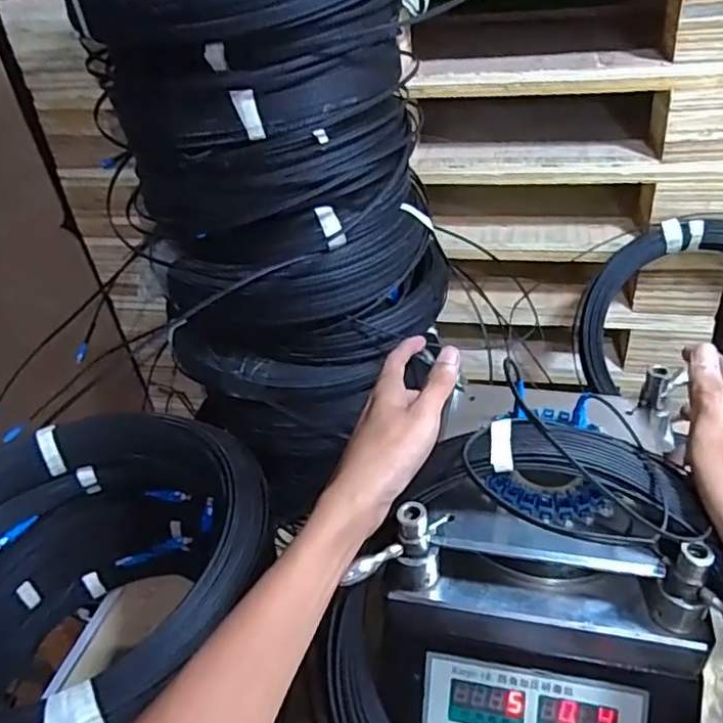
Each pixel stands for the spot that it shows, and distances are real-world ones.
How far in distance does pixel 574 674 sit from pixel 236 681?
241 mm

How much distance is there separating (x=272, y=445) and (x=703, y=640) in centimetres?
53.4

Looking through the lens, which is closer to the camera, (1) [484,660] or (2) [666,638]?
(2) [666,638]

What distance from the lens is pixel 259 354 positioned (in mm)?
692

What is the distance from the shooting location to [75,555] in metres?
0.693

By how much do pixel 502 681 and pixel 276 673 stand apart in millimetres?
180

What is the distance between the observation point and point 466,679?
0.443 metres

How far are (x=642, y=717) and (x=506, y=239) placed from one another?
666mm

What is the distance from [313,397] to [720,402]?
0.418 m

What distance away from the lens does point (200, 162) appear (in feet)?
1.902

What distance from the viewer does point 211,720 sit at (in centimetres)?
31.9

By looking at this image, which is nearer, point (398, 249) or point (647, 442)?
point (647, 442)

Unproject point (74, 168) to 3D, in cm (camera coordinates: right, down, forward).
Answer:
(-47.5, -32.2, 104.1)

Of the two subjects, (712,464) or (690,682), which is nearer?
(712,464)

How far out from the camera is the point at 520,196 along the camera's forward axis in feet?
3.305

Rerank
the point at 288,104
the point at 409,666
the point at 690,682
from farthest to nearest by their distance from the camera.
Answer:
the point at 288,104, the point at 409,666, the point at 690,682

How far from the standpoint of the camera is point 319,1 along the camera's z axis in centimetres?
53.0

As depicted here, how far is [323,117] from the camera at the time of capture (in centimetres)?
57.7

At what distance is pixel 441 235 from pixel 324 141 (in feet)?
1.292

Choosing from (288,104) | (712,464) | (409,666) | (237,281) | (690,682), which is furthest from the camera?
(237,281)

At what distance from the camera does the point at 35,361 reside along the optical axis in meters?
1.001

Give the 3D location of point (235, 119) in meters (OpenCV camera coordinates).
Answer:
(-0.114, -0.222, 0.561)

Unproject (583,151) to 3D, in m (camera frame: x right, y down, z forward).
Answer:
(0.320, -0.302, 0.856)
